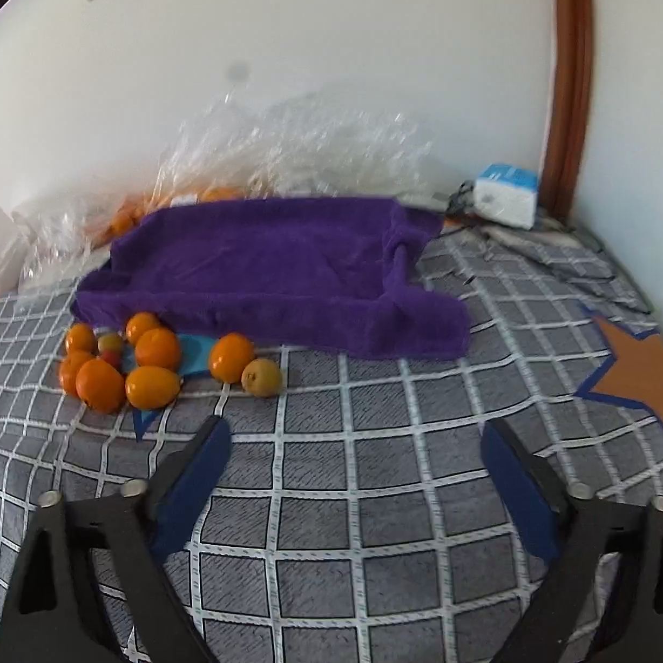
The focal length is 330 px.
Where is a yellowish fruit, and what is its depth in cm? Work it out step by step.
Position in the image: (261, 377)
Opposite edges: (261, 358), (261, 397)
Size in pixels = 397 - 358 = 39 px
Real size: about 2.6 cm
Distance from the camera = focal length * real size / size in pixels = 330 * 2.6 / 39 = 22.0 cm
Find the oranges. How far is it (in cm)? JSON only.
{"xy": [101, 385], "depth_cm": 18.4}
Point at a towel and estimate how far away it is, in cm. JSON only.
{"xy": [274, 274], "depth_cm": 31.4}
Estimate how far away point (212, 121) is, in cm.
38.4
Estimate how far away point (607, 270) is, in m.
0.339
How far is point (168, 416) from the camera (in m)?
0.200
